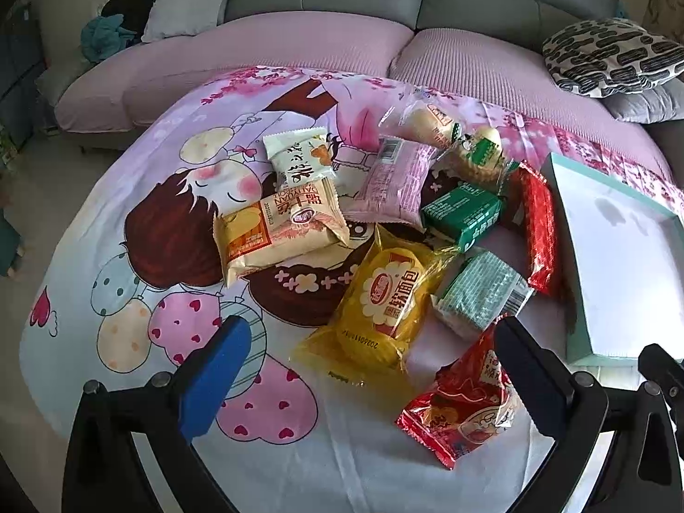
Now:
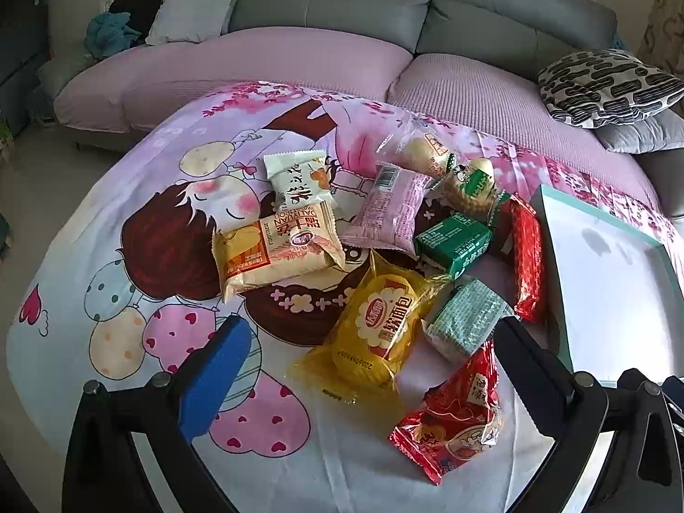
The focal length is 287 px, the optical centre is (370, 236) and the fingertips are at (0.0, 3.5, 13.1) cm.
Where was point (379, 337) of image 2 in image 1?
[385, 314]
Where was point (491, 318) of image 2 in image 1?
[503, 291]
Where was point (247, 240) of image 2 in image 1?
[248, 222]
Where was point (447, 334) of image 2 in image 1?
[458, 309]
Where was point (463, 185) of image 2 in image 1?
[469, 154]
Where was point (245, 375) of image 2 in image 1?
[250, 359]
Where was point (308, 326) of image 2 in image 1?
[314, 307]
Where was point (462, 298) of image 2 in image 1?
[473, 271]
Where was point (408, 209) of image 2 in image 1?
[412, 180]
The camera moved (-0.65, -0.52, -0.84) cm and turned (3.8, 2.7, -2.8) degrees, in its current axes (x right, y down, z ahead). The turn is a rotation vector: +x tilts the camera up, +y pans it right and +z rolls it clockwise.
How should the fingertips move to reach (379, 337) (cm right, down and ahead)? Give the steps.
Same point in image 1: (385, 314)
Lens distortion: small
Without the rotation = (385, 314) rotated by (-3.8, -2.7, 2.8) degrees = (367, 335)
Parallax in x = 367 - 379 = -12 px
Pixels from centre = 367 - 370 = -3 px
Depth = (focal length * move right - pixels from centre * move ahead) / parallax = (287 * (-0.65) - (-3) * (-0.84)) / (-12) = (-186.55 - 2.52) / (-12) = -189.07 / (-12) = 15.8 cm
Right of the camera: about 0.5 cm
Down from the camera: about 5.8 cm
From the fingertips = (right, down, depth) - fingertips = (0.5, 5.8, 15.8) - (0.0, 3.5, 13.1) = (0.5, 2.3, 2.7) cm
Between the fingers? no
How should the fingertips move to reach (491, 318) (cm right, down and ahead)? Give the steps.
Same point in image 1: (503, 291)
Lens distortion: too large to triangulate
Depth: about 18.7 cm
Right of the camera: about 8.6 cm
Down from the camera: about 5.9 cm
From the fingertips = (right, down, depth) - fingertips = (8.6, 5.9, 18.7) - (0.0, 3.5, 13.1) = (8.6, 2.4, 5.6) cm
Between the fingers? no
